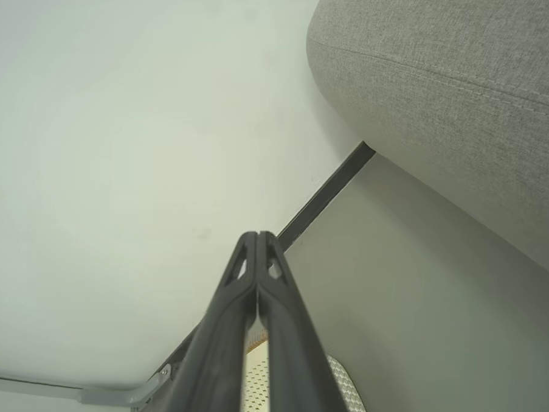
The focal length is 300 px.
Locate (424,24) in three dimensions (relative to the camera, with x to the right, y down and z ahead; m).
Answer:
(0.110, -0.133, 0.227)

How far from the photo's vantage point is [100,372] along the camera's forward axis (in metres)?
0.81

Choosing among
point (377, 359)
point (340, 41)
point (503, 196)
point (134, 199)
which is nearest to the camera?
point (503, 196)

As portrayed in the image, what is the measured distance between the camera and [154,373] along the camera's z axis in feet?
2.88

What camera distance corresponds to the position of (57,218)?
0.55 m

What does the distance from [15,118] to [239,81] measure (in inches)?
13.93

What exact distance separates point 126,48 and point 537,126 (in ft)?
1.63

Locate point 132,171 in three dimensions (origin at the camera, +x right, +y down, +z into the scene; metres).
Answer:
(-0.261, -0.064, 0.546)

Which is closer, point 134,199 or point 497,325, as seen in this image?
point 497,325

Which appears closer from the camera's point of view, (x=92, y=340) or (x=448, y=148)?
(x=448, y=148)

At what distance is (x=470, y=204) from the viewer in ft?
1.00

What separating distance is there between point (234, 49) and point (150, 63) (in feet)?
0.43

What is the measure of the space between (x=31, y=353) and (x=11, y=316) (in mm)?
148

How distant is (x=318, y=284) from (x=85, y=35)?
0.58 m

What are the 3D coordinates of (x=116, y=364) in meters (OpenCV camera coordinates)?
(-0.461, 0.461, 0.811)

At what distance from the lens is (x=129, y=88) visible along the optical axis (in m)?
0.48

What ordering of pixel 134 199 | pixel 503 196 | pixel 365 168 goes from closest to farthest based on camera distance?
pixel 503 196, pixel 134 199, pixel 365 168

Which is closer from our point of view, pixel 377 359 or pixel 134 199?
pixel 377 359

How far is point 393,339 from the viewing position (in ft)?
1.54

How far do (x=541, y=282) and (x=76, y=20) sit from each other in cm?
70.8

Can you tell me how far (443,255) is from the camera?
47.1cm

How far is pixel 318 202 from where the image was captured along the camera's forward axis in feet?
2.28

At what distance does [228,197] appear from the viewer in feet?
2.06
